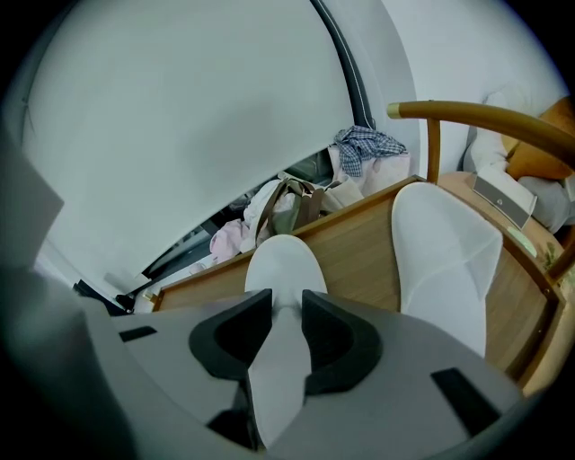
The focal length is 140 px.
dist the surface at [254, 227] to the surface at [344, 257]? Tell me briefly. Answer: About 39.9 cm, straight-line.
What is the distance between the surface at [229, 133] and the surface at [291, 191], measured point to point? Tell me briefly. Answer: Looks like 32.0 cm.
Depth of the rimmed brown wooden counter near [357, 248] from the viewer? Answer in a sentence. Answer: I'd estimate 16.0 cm.
